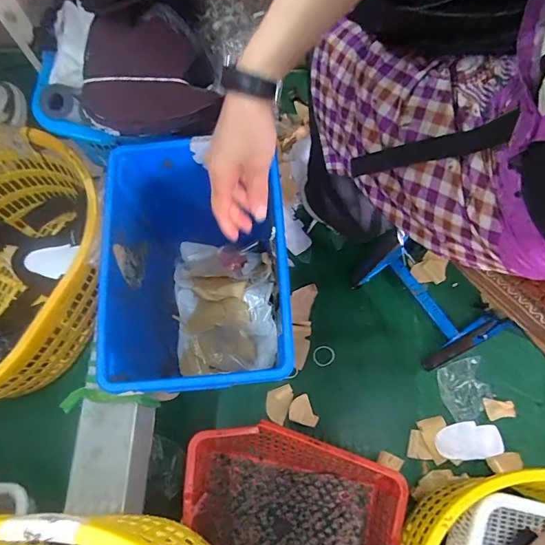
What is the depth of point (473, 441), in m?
0.895
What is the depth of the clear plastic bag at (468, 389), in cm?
93.9
